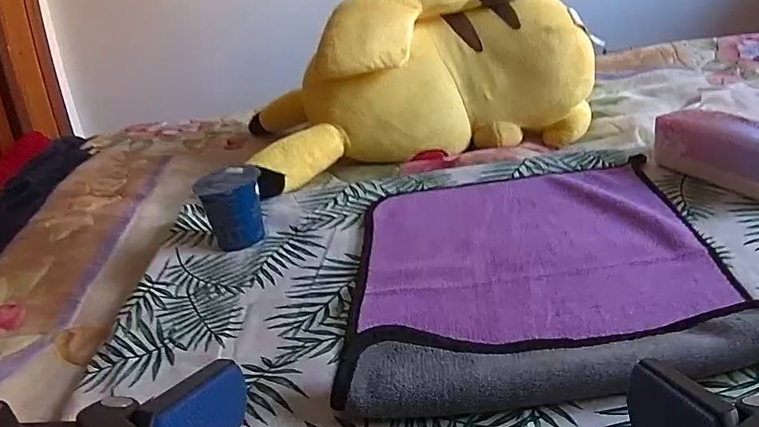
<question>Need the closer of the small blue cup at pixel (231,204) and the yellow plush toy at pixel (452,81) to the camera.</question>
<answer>the small blue cup</answer>
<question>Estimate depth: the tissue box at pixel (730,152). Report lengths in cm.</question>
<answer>around 52.1 centimetres</answer>
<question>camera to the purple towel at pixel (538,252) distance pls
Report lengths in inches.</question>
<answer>around 18.6 inches</answer>
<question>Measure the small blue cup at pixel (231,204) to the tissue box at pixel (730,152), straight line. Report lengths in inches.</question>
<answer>around 18.6 inches</answer>
